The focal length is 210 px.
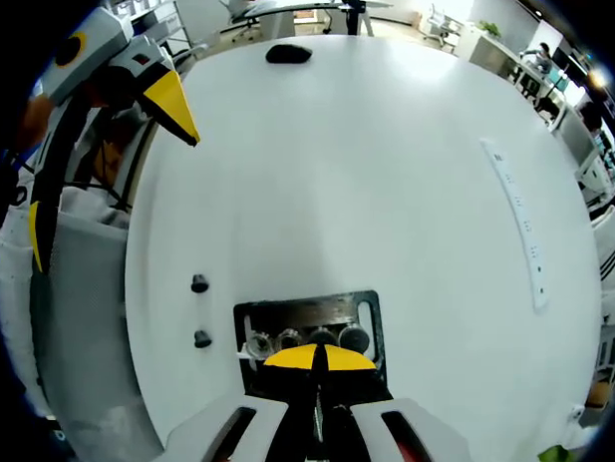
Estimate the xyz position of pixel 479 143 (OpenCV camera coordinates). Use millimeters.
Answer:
(289, -157, 248)

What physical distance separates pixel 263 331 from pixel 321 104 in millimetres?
297

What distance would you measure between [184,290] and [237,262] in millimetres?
71

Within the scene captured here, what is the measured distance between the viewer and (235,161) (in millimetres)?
244

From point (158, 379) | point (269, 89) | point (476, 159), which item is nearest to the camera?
point (158, 379)

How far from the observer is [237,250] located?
207 mm

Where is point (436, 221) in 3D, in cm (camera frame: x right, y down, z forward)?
(14.4, -1.3, 20.7)

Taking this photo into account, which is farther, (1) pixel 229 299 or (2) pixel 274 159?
(2) pixel 274 159

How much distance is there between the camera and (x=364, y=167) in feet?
0.760

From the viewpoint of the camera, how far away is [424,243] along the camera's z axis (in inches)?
7.84

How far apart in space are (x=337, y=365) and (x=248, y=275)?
140mm

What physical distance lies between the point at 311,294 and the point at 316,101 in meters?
0.269

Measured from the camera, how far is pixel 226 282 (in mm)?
197

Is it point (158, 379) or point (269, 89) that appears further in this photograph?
point (269, 89)

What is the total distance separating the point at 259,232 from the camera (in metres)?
0.212

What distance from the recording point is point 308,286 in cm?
19.2

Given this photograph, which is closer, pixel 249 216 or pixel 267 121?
pixel 249 216

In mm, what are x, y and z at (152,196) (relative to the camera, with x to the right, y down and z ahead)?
(-222, -54, 240)

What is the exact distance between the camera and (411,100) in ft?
0.910

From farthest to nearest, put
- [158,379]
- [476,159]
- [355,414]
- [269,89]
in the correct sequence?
[269,89]
[476,159]
[158,379]
[355,414]

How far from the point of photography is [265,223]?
0.704ft

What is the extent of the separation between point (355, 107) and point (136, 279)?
0.384 meters

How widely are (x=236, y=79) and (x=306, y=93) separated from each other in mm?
160
